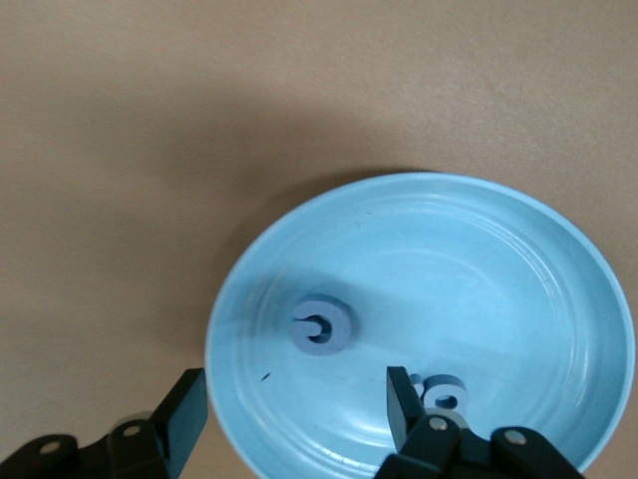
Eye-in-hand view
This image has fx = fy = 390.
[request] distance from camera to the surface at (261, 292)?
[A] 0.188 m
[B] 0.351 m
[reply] A
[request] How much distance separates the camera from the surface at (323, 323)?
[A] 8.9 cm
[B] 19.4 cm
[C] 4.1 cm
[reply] B
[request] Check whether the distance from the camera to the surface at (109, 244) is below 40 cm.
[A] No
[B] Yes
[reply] B
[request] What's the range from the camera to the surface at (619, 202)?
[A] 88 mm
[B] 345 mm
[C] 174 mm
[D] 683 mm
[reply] C
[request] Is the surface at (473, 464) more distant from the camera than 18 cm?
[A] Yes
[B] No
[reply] B
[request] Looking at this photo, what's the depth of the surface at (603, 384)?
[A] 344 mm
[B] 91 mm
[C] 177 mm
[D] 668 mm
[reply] C
